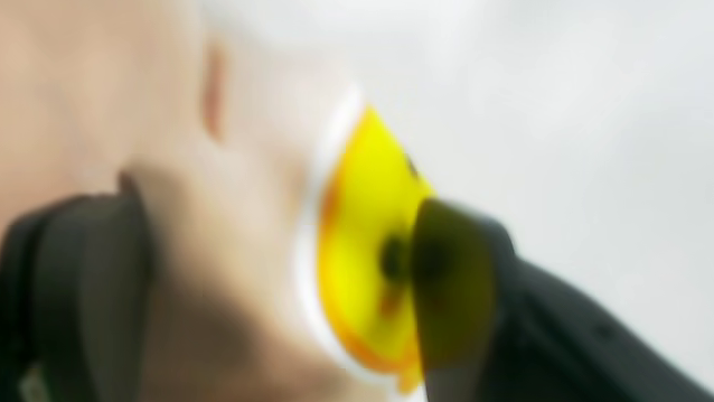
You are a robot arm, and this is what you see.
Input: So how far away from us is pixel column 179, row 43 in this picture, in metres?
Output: About 0.223 metres
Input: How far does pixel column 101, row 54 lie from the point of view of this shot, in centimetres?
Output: About 22.4 centimetres
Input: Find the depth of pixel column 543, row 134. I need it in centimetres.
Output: About 20.4 centimetres
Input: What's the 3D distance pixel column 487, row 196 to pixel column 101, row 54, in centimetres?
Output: About 14.7 centimetres
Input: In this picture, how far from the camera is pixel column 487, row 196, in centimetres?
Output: About 20.2 centimetres
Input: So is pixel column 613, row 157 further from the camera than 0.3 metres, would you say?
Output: No
